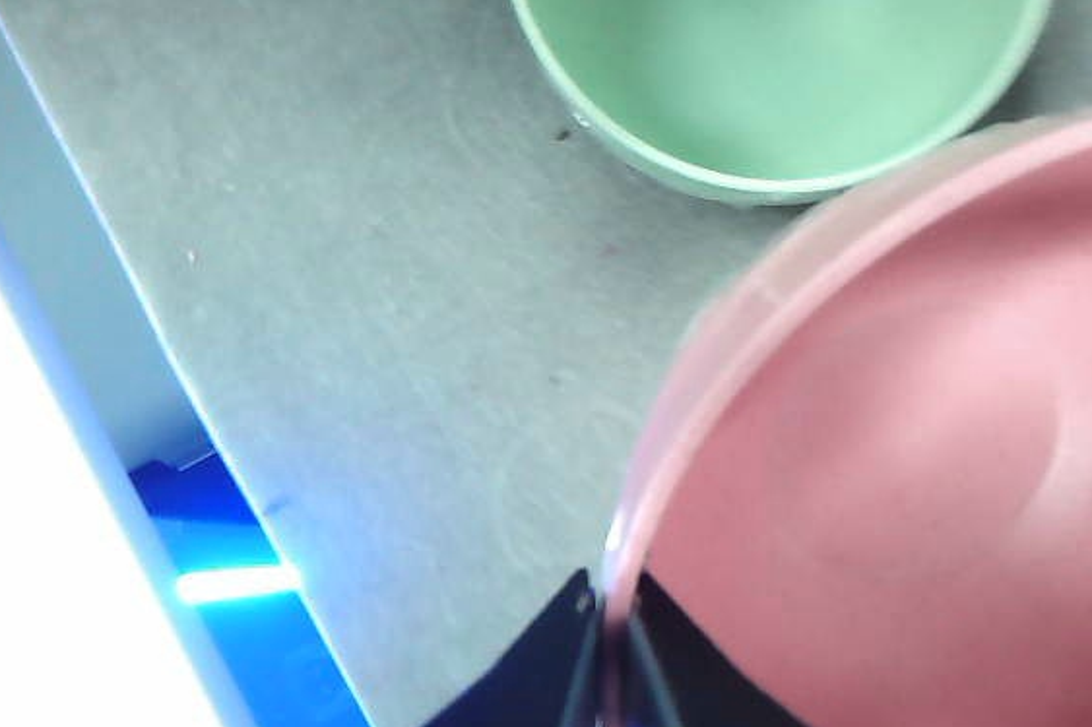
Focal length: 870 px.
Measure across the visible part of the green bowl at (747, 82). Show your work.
Actual size ~ 12.1 cm
Edges: (553, 82), (1009, 82)
Size in pixels = 1009 - 553 = 456 px
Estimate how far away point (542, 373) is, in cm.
29.0
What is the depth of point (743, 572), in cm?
16.4
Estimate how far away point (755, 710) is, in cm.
8.9
